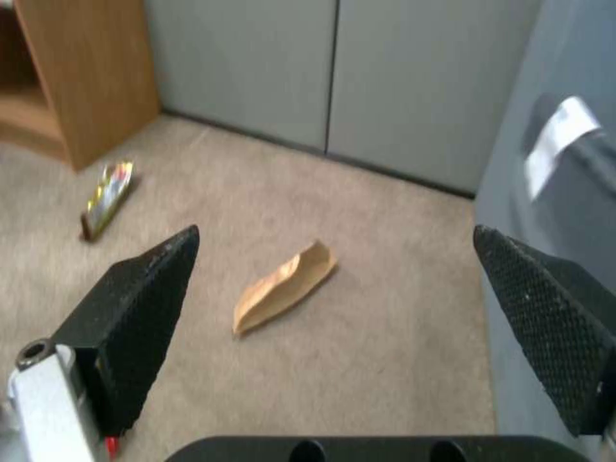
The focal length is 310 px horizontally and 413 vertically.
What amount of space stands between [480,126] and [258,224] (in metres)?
0.550

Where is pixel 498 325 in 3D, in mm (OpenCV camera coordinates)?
(301, 110, 487)

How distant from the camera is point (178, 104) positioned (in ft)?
3.309

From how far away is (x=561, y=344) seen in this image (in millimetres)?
81

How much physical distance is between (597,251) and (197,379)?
0.479 meters

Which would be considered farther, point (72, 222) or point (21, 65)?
point (21, 65)

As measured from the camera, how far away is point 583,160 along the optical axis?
30.2 cm

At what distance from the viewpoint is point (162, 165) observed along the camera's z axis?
0.841m

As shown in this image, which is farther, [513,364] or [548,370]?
[513,364]

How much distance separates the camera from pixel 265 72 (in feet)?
2.830

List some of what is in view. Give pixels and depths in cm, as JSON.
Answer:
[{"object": "flattened brown paper scrap", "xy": [284, 285], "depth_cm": 53.6}]

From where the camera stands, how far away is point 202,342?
19.74 inches

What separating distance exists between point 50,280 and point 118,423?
65.1 cm

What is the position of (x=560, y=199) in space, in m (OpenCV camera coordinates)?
(0.270, -0.027, 0.328)

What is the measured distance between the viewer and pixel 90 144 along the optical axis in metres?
0.817

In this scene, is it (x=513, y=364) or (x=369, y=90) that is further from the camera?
(x=369, y=90)

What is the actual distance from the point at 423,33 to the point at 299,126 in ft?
1.221

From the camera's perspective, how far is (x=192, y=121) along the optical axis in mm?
1005
